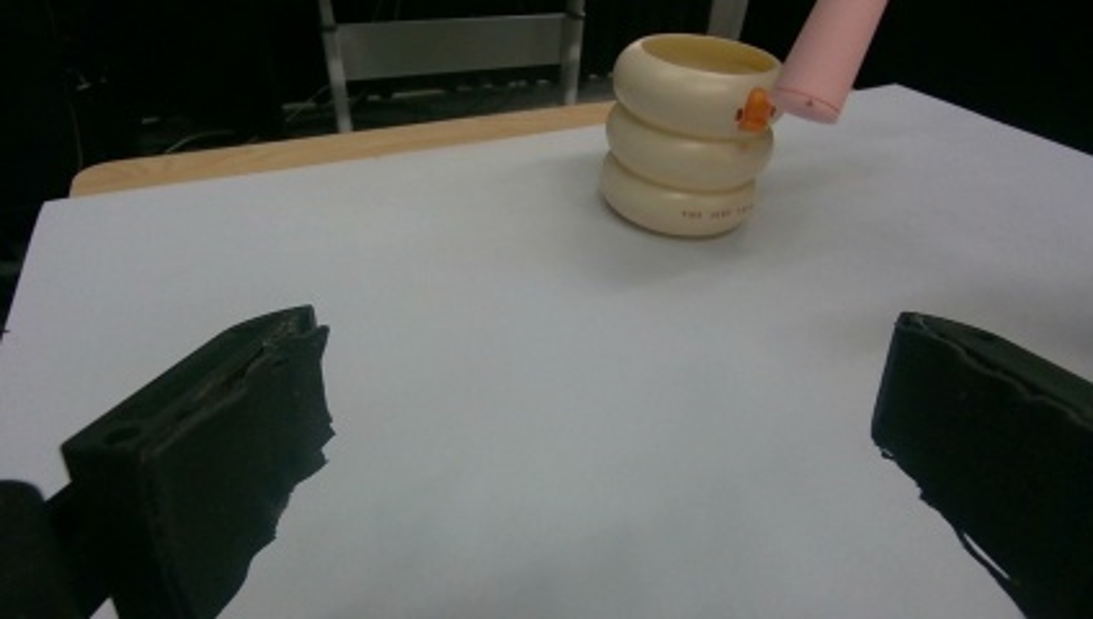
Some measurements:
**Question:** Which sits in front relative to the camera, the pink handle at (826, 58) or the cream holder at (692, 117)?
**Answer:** pink handle

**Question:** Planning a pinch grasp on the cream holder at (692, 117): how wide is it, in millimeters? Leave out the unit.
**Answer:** 94

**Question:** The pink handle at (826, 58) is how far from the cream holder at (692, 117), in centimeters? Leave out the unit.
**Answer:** 8.2

